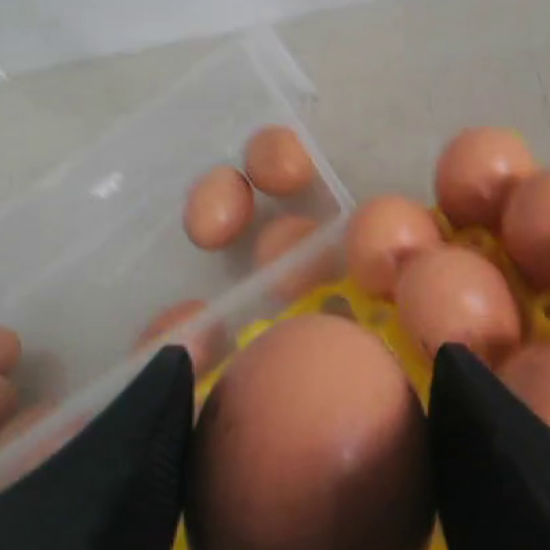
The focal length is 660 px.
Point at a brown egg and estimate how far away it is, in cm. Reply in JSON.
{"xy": [311, 452], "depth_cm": 9.5}
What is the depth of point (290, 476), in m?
0.094
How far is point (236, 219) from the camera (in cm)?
40.0
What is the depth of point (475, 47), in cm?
44.3
